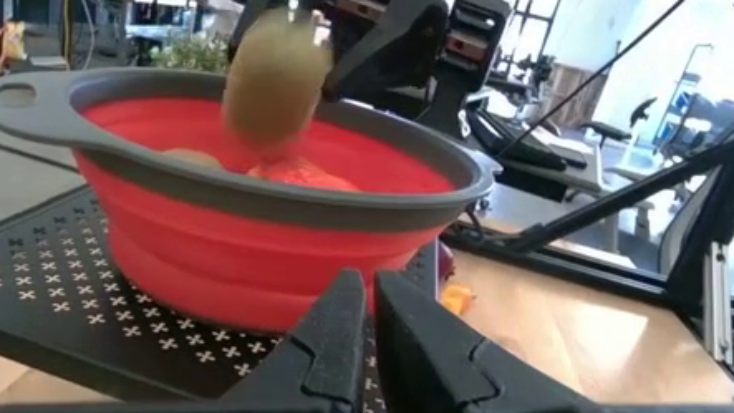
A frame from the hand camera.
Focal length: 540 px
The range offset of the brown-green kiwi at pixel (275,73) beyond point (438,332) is 0.166 m.
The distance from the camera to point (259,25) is 0.252 m.
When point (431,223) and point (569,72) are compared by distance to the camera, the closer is point (431,223).
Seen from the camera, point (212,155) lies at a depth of 0.316 m.
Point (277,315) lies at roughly 0.208 m from the camera.
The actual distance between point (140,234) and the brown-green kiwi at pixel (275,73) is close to 0.098 m.
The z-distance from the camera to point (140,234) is 0.192 m.
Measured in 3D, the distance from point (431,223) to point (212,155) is 0.171 m.
